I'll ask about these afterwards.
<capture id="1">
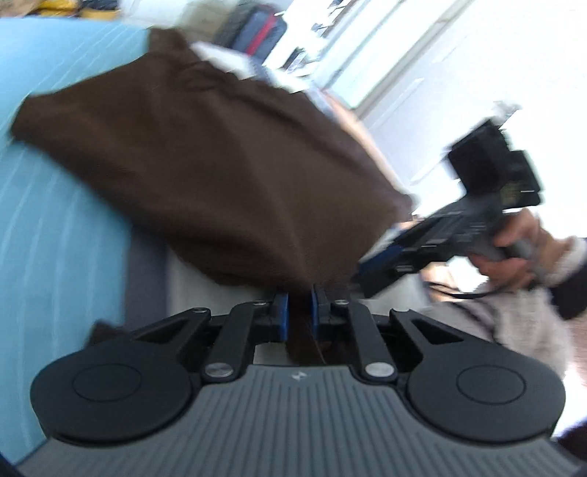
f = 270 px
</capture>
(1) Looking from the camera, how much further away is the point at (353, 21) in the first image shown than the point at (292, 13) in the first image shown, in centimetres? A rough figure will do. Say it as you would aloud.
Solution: ninety-eight centimetres
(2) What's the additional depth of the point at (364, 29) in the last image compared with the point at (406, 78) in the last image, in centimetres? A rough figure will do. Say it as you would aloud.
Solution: fifty-two centimetres
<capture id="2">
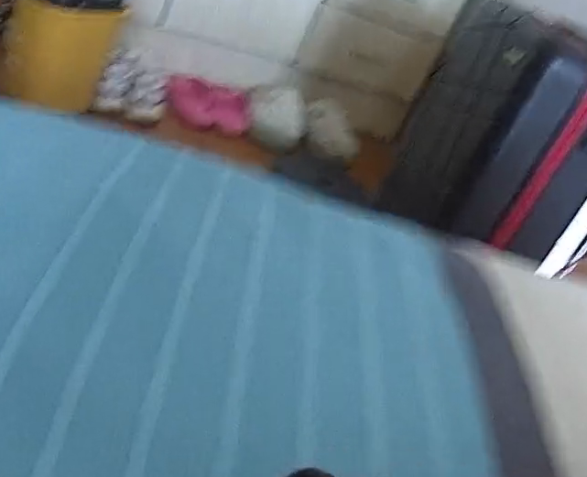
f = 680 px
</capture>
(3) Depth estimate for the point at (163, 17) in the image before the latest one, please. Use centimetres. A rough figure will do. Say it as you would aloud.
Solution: one hundred eleven centimetres
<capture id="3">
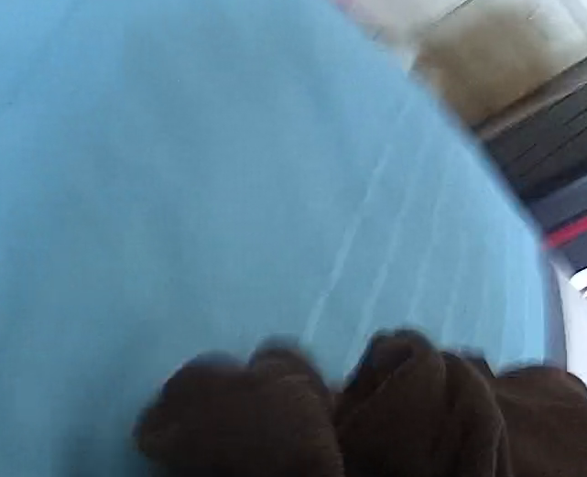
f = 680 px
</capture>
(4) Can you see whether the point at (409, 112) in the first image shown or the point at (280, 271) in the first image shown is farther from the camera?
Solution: the point at (409, 112) in the first image shown
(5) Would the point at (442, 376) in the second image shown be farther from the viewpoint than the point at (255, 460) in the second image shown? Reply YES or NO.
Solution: YES
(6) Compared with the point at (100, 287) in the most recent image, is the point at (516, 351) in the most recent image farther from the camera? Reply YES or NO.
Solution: YES
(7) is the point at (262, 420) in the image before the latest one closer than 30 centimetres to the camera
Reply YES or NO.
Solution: YES
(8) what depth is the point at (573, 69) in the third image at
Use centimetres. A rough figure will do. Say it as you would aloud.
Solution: one hundred seventy-six centimetres
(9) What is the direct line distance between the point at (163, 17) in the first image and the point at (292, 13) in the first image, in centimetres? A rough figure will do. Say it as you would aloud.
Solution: eighty-three centimetres
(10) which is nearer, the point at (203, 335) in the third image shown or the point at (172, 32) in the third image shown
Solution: the point at (203, 335) in the third image shown
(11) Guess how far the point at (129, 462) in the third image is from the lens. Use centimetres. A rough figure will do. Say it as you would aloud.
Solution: sixteen centimetres
